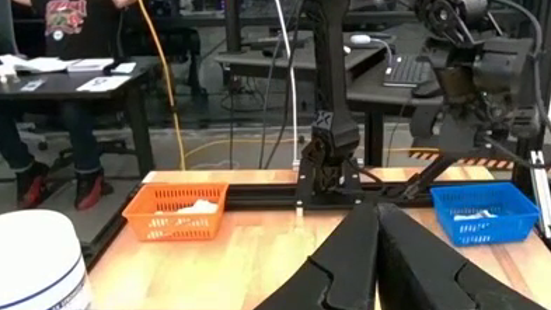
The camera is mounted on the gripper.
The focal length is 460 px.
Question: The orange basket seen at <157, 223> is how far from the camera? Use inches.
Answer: 29.4 in

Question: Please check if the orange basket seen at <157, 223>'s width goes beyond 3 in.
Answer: yes

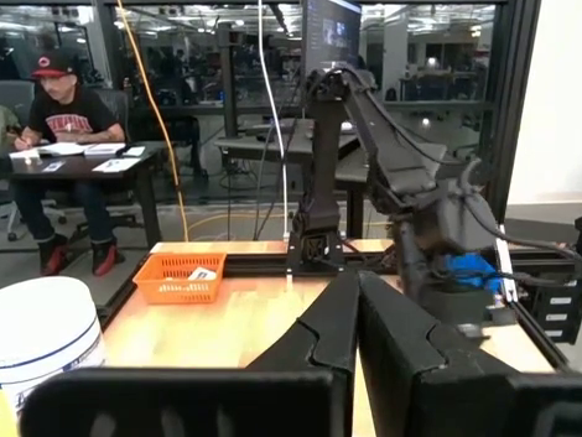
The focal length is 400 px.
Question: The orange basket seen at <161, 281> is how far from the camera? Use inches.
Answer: 28.9 in

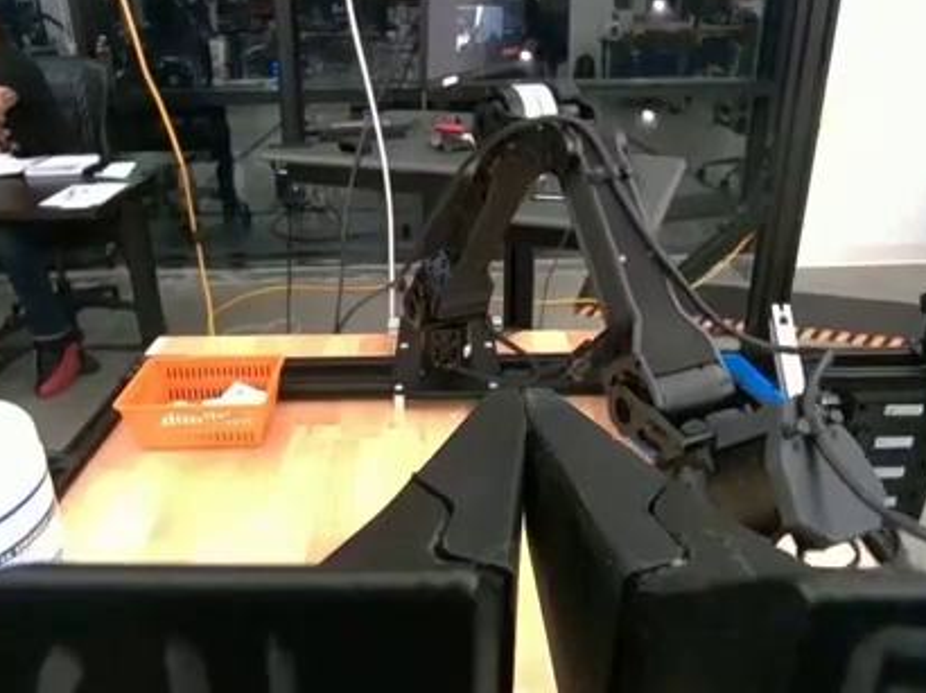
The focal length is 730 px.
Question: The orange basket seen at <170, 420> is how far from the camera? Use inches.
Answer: 28.9 in

